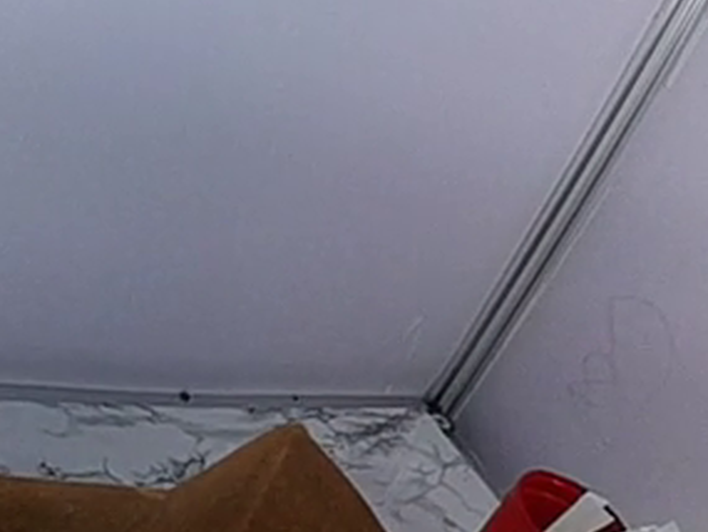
Query: Which is nearer to us in this shot, point [157, 6] or point [567, 215]?
Result: point [157, 6]
Query: If I'm looking through this camera, how far away is point [368, 433]? Round it.
Result: about 0.84 meters
Query: how far away is point [368, 120] from point [676, 284]
Round it.
Result: about 0.36 meters
